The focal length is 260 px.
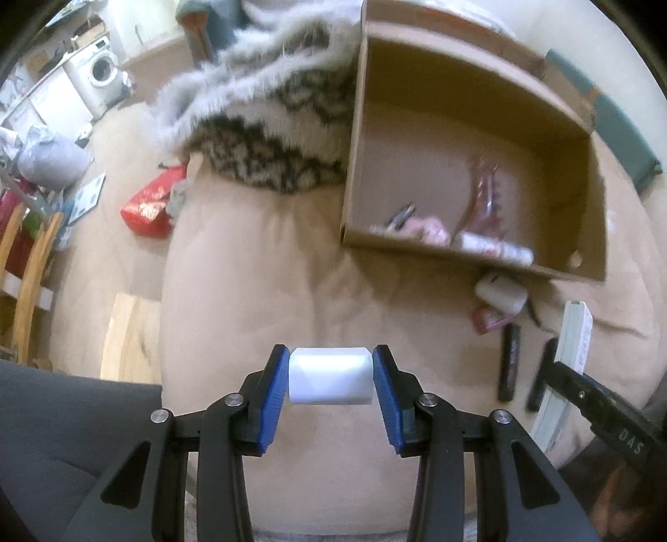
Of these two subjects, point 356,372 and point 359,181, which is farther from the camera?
point 359,181

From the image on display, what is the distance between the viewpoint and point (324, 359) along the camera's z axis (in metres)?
0.112

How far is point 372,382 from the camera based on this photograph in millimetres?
108

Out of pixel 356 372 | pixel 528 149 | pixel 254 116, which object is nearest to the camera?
pixel 356 372

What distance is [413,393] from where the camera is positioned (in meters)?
0.078

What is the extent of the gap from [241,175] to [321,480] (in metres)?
0.307

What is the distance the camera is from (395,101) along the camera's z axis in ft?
0.743

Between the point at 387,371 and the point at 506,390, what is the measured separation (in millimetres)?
190

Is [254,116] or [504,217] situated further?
[504,217]

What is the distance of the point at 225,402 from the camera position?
0.070 metres

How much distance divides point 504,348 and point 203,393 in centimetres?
28.1

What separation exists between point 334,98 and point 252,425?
0.856 feet

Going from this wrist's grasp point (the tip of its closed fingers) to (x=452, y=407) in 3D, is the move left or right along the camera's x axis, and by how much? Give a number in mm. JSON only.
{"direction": "right", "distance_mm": 39}

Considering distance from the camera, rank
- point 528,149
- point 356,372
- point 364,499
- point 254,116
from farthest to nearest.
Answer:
point 528,149, point 254,116, point 364,499, point 356,372

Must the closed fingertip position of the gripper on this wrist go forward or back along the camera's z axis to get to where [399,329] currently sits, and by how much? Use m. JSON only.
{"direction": "forward", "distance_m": 0.079}

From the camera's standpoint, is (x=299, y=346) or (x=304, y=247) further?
(x=304, y=247)

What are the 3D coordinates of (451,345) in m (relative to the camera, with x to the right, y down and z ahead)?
(0.106, 0.055, 0.206)

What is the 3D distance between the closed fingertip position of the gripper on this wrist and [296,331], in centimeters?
8.1

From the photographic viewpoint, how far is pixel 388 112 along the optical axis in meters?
0.237

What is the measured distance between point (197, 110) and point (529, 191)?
0.409 meters

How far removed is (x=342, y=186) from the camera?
257 millimetres

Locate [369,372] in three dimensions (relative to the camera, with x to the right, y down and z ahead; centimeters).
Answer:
(1.7, 4.0, 10.9)

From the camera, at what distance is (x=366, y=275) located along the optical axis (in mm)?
226

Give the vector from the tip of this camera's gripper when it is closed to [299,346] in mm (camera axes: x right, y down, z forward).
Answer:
(-25, 16, 71)

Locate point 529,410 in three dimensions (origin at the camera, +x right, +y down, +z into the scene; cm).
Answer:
(20.4, 13.1, 18.1)

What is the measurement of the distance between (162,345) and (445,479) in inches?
9.49

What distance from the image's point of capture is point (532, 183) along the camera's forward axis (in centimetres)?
23.7
